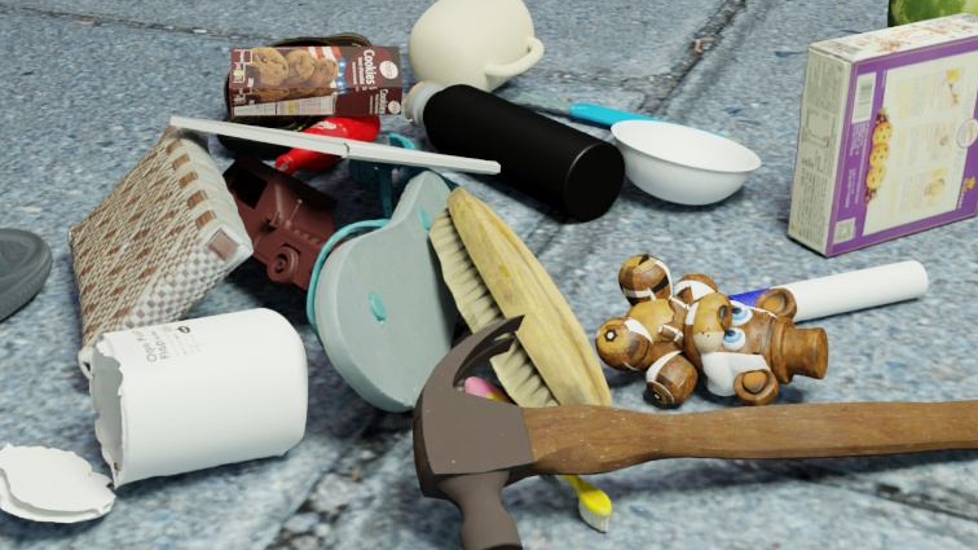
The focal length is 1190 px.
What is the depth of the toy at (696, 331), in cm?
65.9
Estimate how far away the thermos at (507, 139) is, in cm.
94.9
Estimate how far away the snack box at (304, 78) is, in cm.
99.0
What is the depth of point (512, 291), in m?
0.659
